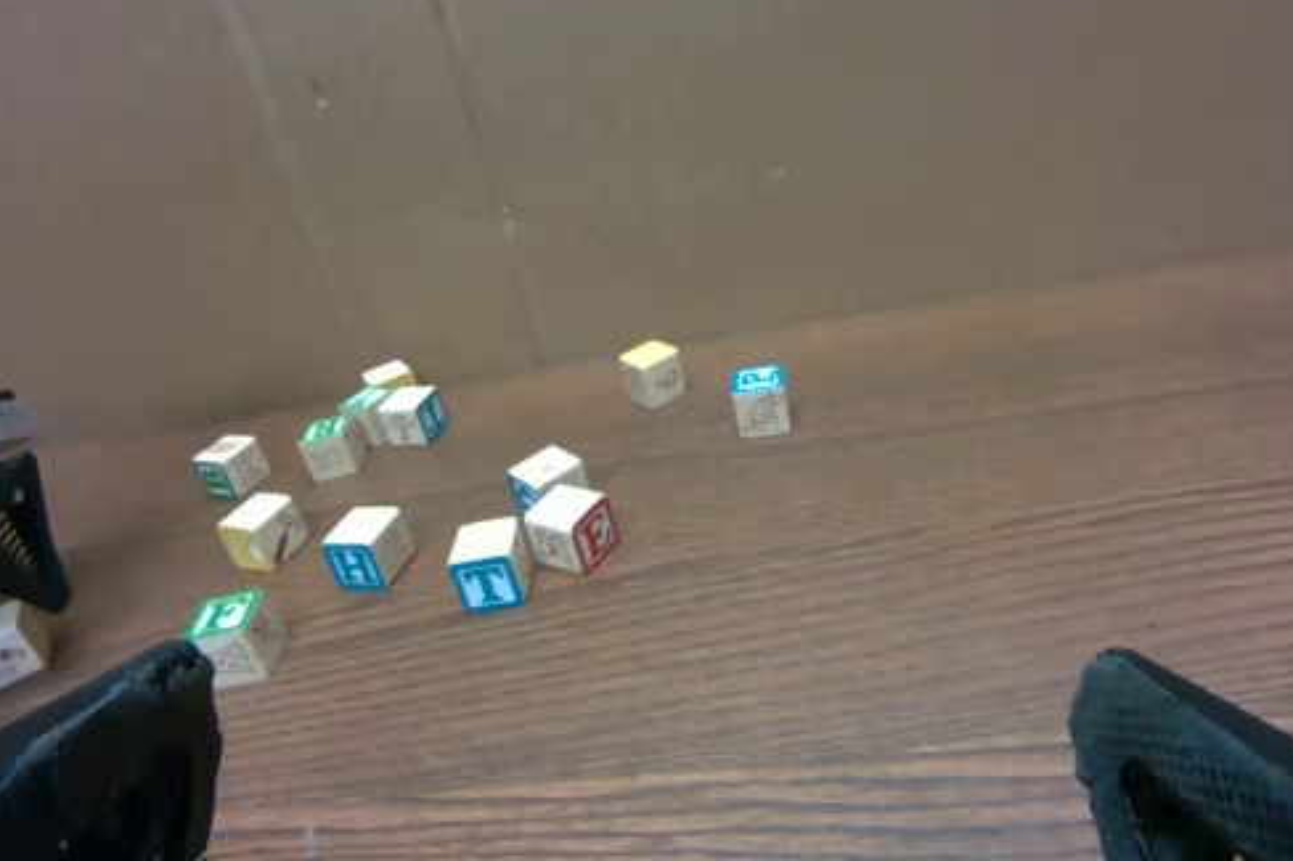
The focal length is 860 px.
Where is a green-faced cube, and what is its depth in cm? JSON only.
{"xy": [234, 631], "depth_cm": 38.4}
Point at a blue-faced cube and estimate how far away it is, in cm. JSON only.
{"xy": [488, 555], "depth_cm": 39.4}
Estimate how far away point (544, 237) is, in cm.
61.5
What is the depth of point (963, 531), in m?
0.39
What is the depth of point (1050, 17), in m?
0.53
